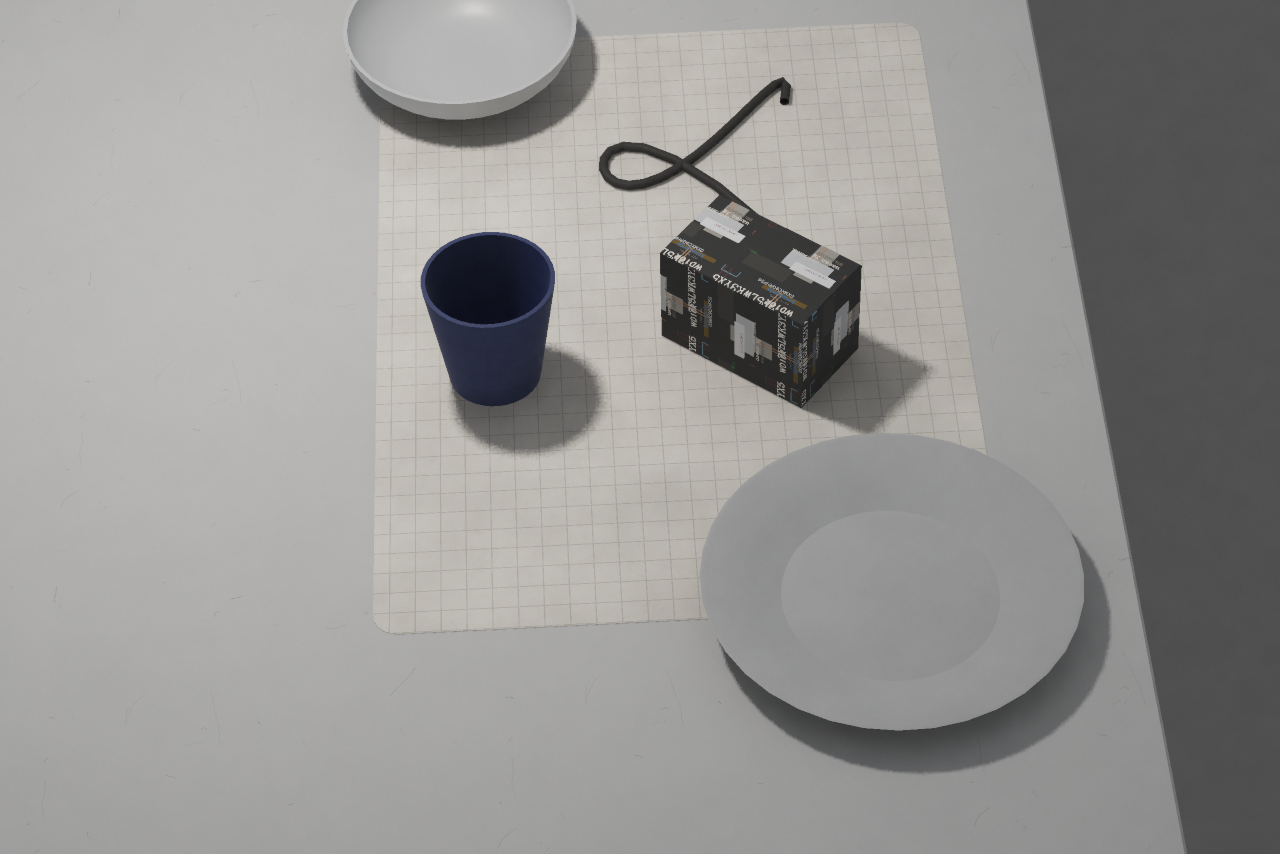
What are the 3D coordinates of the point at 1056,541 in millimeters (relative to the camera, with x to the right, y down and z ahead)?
(261, 72, 1974)

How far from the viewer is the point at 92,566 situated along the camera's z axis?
200.2 centimetres

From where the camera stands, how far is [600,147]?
2.25 meters

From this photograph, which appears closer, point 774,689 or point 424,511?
point 774,689

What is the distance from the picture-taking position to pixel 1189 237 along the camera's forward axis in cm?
305.9

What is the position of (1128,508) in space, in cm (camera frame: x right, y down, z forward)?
(43.8, 7.3, 283.0)

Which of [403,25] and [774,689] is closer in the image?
[774,689]

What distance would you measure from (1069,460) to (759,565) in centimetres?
22.4

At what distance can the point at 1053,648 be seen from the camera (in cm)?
191.6

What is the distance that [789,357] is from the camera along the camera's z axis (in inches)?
80.77

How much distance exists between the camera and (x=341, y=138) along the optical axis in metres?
2.27

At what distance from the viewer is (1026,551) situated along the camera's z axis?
197.9cm

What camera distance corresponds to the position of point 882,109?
227.3 centimetres

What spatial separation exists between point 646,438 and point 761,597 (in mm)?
159

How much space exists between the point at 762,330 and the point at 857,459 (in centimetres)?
10.6

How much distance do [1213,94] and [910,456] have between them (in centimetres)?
128.8

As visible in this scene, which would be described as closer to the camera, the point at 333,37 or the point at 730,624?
the point at 730,624
